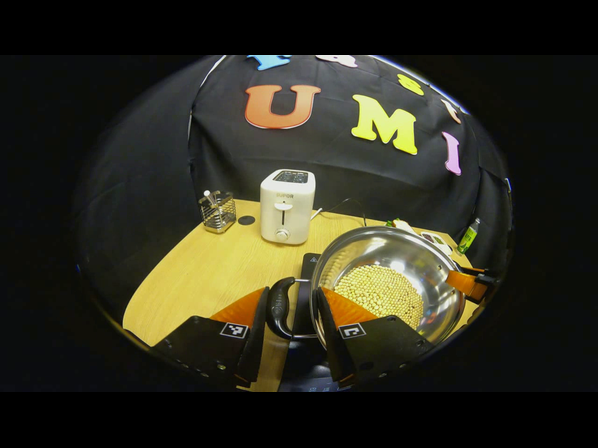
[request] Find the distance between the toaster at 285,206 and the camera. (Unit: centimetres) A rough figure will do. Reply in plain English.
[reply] The camera is 30 cm from the toaster at 285,206.
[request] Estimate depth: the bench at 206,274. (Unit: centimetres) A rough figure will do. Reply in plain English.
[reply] It's roughly 24 cm from the lens.
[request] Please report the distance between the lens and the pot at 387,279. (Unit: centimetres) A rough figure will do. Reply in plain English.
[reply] I'd say 20 cm.
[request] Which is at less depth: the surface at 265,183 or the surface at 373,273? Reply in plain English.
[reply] The nearer one is the surface at 373,273.
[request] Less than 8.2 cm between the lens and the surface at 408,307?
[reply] no
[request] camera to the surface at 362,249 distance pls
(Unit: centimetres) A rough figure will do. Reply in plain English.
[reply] 22 cm, roughly.
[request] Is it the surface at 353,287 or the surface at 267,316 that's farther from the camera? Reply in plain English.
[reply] The farther one is the surface at 353,287.
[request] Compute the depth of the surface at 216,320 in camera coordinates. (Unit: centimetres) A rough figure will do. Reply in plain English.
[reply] About 6 cm from the camera.
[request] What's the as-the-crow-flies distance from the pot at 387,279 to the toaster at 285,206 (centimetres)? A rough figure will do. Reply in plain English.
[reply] Around 25 cm, point to point.
